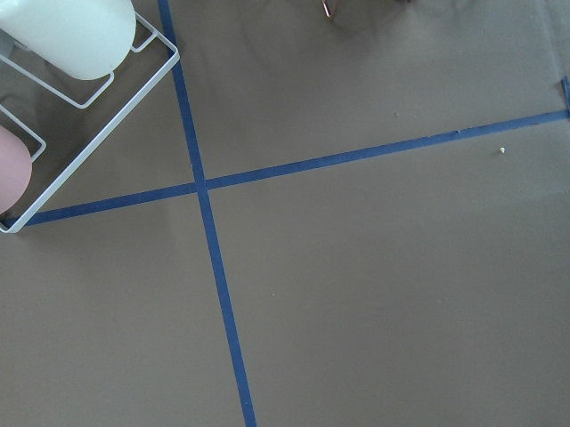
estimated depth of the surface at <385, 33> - 430 millimetres
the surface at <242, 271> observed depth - 393 millimetres
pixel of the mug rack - <105, 138>
